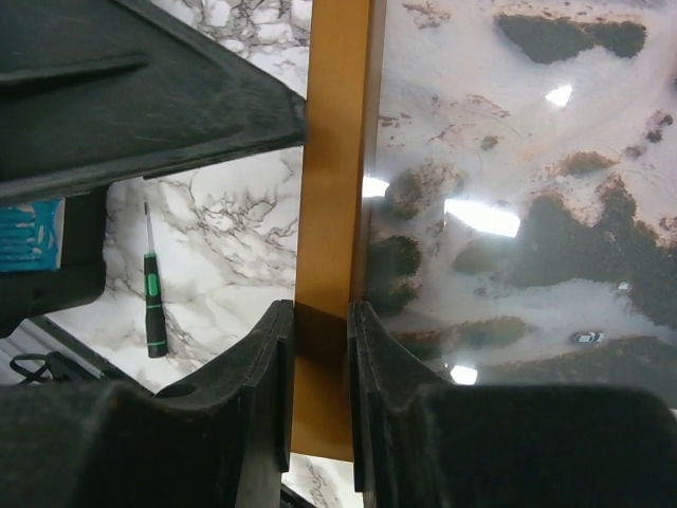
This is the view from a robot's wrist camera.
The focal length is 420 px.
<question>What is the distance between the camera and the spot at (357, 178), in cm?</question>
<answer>about 14.0 cm</answer>
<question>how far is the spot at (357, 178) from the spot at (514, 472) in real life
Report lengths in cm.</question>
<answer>about 11.8 cm</answer>
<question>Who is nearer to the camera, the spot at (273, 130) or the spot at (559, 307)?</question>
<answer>the spot at (273, 130)</answer>
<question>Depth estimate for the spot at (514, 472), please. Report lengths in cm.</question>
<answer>about 3.0 cm</answer>
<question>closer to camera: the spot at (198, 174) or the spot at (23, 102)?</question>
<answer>the spot at (23, 102)</answer>
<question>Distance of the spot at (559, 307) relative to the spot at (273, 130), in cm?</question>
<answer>about 21.4 cm</answer>
